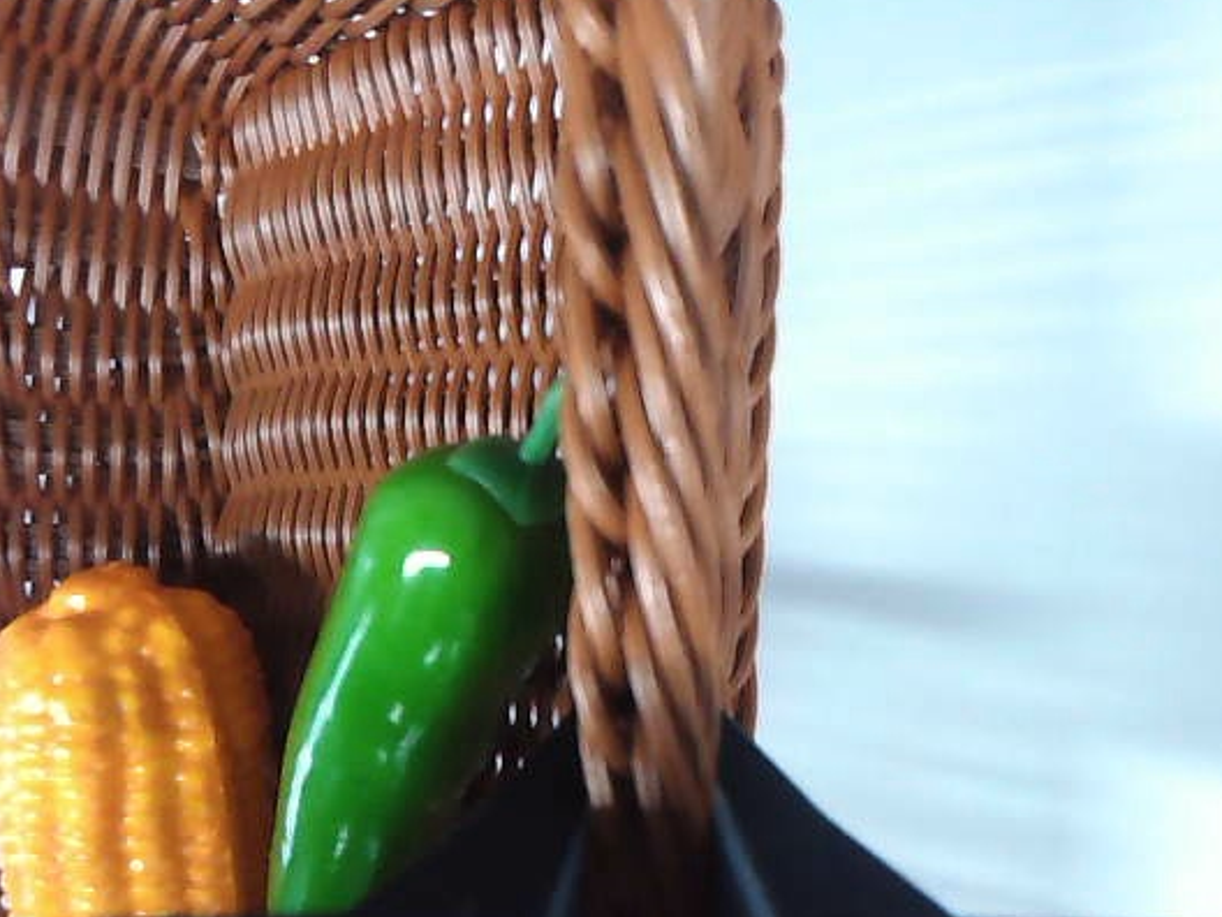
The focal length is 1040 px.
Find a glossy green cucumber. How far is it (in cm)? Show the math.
Position in the image: (408, 686)
Opposite edges: (327, 616), (525, 687)
Span in pixels = sqrt((525 - 327)**2 + (687 - 616)**2) = 210 px
Real span ~ 2.9 cm
Distance from the camera = focal length * real span / span in pixels = 1040 * 2.9 / 210 = 14.4 cm
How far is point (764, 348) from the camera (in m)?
0.12
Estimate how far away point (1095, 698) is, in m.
0.23
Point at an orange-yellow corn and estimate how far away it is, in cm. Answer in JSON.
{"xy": [121, 756], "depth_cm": 18.7}
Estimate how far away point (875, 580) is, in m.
0.26
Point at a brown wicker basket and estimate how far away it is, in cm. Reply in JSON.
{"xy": [376, 269], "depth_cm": 20.5}
